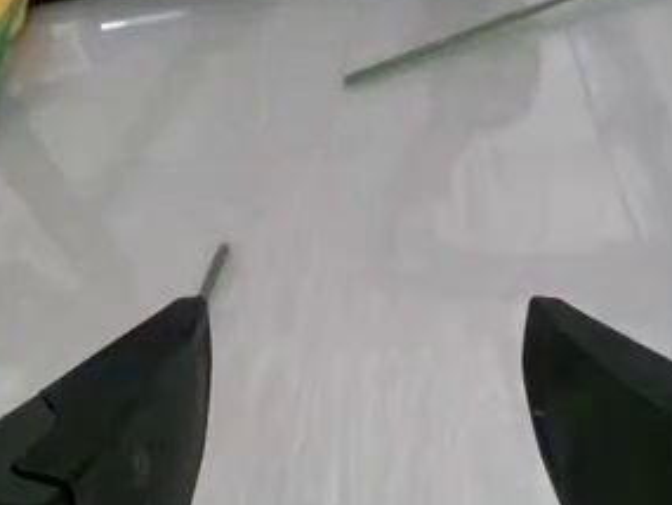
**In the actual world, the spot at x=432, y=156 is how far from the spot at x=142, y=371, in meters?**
0.261 meters

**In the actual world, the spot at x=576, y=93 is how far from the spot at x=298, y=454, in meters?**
0.195 meters

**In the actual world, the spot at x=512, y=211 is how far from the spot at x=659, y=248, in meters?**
0.054 meters

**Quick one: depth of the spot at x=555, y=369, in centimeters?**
9.5 centimeters

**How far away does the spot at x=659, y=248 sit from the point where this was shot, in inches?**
10.9 inches

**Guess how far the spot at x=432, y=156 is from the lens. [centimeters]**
32.6 centimeters

